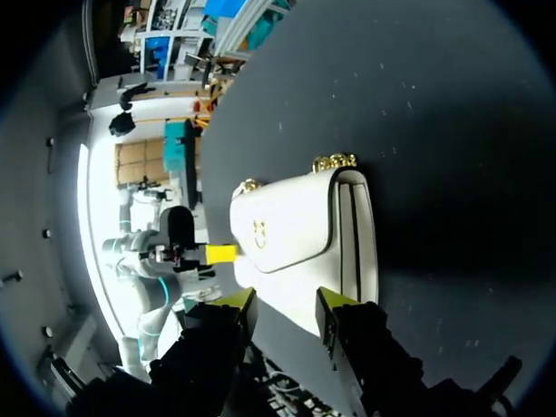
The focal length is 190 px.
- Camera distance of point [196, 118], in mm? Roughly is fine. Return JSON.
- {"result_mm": 2805}
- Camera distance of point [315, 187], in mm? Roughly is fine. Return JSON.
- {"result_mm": 125}
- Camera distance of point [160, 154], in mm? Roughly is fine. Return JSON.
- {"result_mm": 2684}
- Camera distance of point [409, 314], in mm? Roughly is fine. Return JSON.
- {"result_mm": 112}
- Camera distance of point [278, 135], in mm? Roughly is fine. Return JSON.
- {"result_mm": 245}
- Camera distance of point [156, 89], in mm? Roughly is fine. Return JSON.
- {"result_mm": 2287}
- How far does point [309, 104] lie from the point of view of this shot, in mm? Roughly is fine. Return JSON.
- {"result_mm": 188}
